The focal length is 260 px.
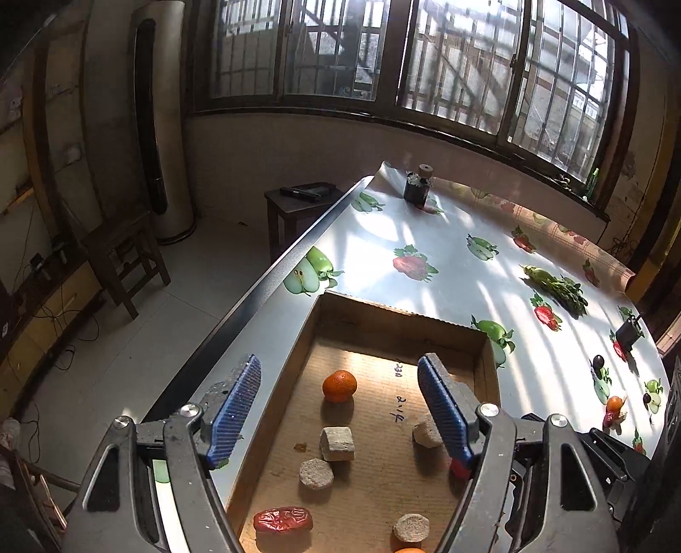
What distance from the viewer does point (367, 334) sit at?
287mm

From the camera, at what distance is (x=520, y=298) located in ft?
1.210

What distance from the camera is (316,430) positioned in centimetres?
20.5

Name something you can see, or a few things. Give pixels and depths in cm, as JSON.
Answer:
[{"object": "box", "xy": [324, 332], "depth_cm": 28.4}]

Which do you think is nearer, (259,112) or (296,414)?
(296,414)

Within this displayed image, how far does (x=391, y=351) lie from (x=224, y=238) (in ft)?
5.334

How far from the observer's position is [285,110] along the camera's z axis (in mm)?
1113

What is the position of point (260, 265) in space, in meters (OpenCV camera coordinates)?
(-0.455, -0.122, 1.460)

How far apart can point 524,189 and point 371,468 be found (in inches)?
51.55

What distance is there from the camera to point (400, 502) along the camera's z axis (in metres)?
0.159

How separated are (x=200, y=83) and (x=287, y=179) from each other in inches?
40.34

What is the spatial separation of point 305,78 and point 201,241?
123.5 cm

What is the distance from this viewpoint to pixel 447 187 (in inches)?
23.40

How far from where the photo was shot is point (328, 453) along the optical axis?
0.171 metres

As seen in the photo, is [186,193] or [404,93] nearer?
[404,93]

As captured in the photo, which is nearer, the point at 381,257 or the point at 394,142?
the point at 381,257

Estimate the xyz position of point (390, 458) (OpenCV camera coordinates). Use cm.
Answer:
(4.4, 15.0, 19.0)

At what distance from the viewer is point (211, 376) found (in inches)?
8.09
